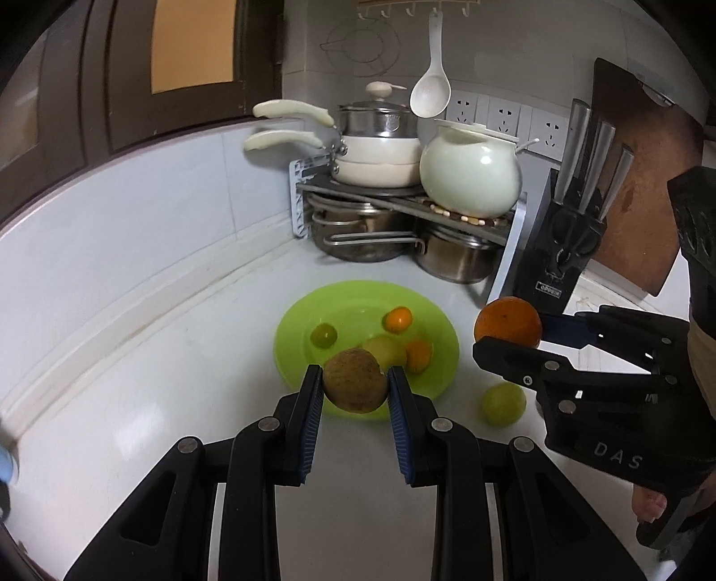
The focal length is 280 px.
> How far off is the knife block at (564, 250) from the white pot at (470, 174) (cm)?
approx 16.4 centimeters
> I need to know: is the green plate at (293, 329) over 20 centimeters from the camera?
yes
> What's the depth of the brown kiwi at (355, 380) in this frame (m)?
Looks like 0.103 meters.
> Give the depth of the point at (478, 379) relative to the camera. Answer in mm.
About 302 millimeters.
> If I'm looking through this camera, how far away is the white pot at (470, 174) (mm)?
302 millimeters, roughly.
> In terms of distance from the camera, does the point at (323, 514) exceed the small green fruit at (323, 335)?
no
